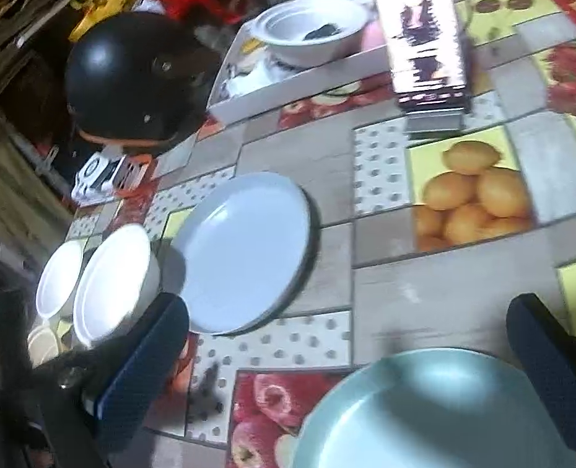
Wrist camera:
The pale green plate at 432,466 and the phone at 426,38 are 350mm apart.
Relative to the camera, the spot at 273,198 sits at a depth of 408mm.
The nearer to the camera, of the white tray at 253,103 and the phone at 426,38, is the phone.
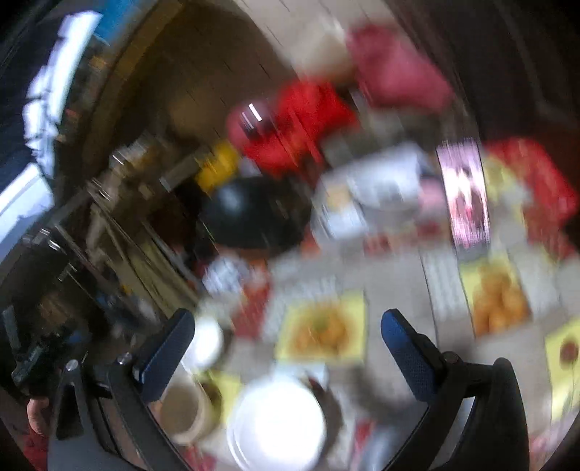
The small white dish at 207,342 and the wok at 254,214 are 318mm apart.
Relative to the camera, the wok at 254,214 sits at a depth of 502mm.
The nearer to the camera, of the spot at 134,246 and the small white dish at 207,342, is the small white dish at 207,342.
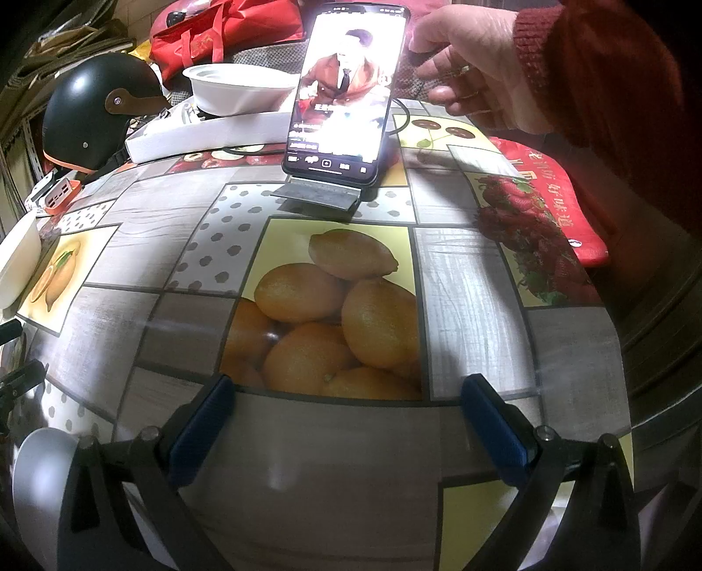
The spot at 370,197 and the fruit-print counter at 474,307 are 116mm apart.
Relative to the camera, the fruit-print counter at 474,307 sits at a depth of 135mm.
The nearer to the camera, of the spot at 509,188 and the spot at 381,351, is the spot at 381,351.
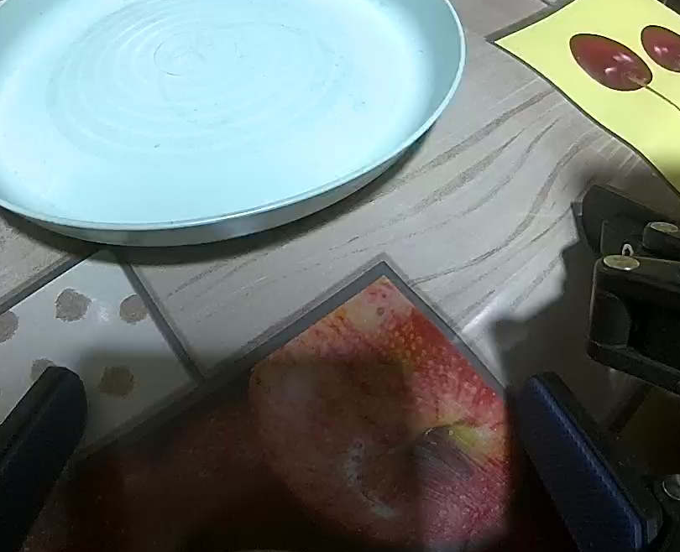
The large mint-green plate at 200,75 and the spot at 261,486 are 133mm apart.
Relative to the camera, the spot at 258,521 sits at a depth of 101mm.
The nearer to the camera, of the large mint-green plate at 200,75 and the spot at 565,255, is the spot at 565,255.
